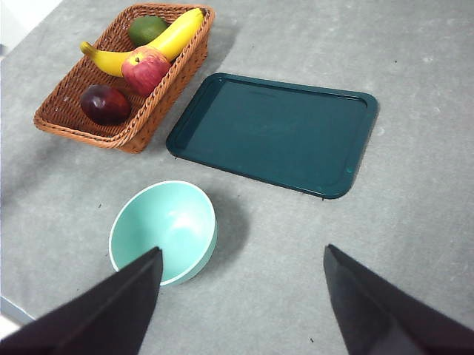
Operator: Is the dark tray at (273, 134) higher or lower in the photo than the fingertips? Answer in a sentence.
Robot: In the photo, the dark tray at (273, 134) appears higher than the fingertips.
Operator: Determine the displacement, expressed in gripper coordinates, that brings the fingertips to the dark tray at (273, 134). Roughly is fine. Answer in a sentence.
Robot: It's 0.04 meters right, 0.04 meters down and 0.34 meters forward.
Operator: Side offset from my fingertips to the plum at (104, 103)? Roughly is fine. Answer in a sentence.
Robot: It comes to 0.20 meters left.
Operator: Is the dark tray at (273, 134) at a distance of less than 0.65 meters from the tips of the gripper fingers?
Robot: Yes.
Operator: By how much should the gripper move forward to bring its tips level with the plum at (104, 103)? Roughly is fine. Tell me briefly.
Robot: Still 0.39 meters.
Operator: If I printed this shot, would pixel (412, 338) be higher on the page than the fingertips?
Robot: No.
